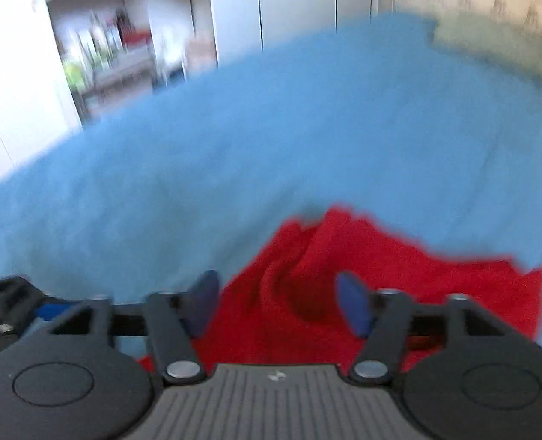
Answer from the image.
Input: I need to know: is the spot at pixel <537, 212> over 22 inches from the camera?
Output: no
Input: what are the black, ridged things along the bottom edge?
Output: parts of the gripper
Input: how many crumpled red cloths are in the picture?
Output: there's just one red cloth.
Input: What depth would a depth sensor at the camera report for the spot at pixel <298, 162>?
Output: 15.2 inches
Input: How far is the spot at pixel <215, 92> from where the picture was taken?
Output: 21.3 inches
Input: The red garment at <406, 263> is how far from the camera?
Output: 10.3 inches
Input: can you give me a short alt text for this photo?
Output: gripper over crumpled red fabric on a blue surface
